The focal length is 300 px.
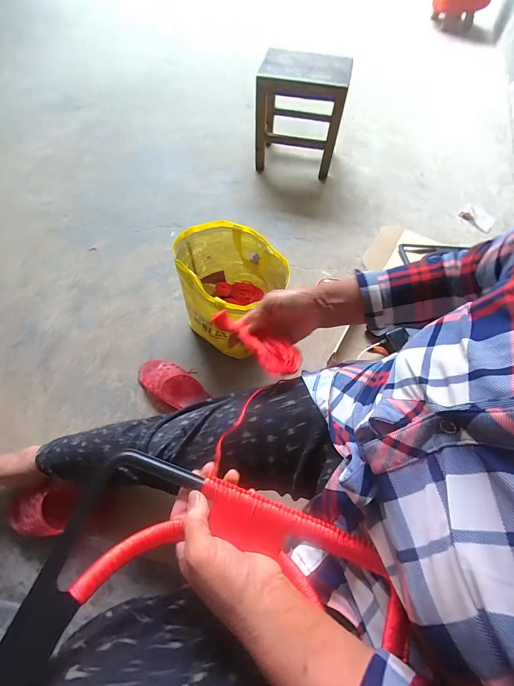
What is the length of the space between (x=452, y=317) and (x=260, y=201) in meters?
0.936

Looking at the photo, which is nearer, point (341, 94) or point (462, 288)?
point (462, 288)

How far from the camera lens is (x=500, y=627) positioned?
171mm

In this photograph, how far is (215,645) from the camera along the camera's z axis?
0.276 m

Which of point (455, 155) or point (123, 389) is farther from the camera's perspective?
point (455, 155)

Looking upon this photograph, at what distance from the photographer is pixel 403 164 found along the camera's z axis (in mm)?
1076

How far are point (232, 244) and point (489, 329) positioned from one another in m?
0.628

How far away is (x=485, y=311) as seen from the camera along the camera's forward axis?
25.0 centimetres

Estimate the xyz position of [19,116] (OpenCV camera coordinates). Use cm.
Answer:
(-102.5, -97.9, 130.4)

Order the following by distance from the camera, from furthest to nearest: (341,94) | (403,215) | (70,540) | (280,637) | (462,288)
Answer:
(403,215) → (341,94) → (70,540) → (462,288) → (280,637)

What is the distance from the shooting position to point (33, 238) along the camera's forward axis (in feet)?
3.444

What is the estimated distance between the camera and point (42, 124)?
127.6 centimetres

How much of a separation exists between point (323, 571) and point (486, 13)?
2.303m

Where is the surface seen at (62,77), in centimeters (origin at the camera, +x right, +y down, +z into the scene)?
(-83.2, -113.6, 129.0)

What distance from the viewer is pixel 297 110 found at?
3.523 feet

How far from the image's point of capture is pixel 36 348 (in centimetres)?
83.1

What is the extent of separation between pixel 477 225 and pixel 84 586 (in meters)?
1.303

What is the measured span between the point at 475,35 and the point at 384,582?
7.418ft

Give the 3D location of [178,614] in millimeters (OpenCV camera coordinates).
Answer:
(-80, 277, 308)

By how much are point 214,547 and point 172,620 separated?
119 mm

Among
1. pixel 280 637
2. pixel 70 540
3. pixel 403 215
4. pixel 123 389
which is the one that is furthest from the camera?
pixel 403 215

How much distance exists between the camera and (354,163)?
1101mm
